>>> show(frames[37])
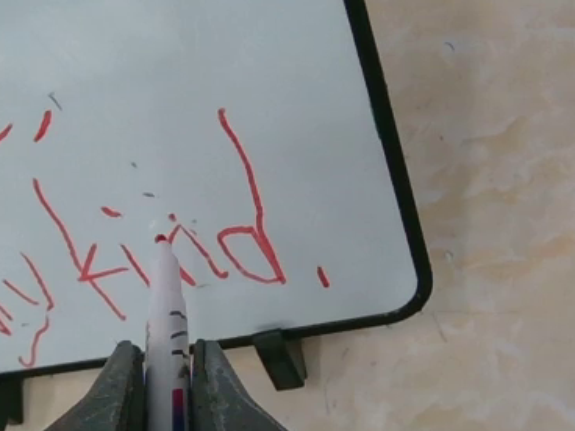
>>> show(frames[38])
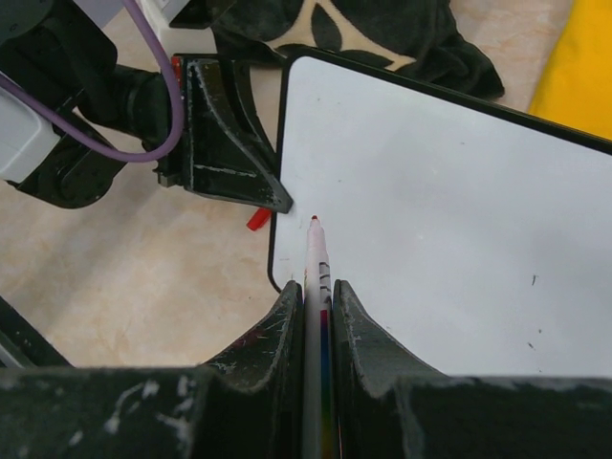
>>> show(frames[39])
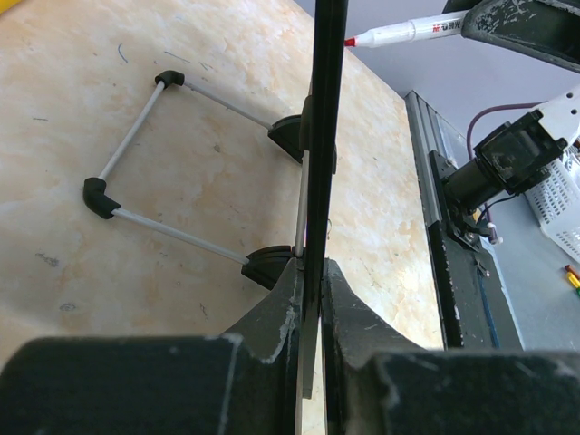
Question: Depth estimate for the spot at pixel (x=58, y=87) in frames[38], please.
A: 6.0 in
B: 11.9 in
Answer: B

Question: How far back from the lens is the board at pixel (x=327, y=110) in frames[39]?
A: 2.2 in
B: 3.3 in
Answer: B

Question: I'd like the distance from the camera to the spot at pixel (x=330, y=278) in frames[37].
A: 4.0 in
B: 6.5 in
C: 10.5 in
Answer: C

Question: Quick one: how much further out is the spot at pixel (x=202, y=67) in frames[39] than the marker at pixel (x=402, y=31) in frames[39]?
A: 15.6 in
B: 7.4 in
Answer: B

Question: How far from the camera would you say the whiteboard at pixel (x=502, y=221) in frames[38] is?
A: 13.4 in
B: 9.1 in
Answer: B

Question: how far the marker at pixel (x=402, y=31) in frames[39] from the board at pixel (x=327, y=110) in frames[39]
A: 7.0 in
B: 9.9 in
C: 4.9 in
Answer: C

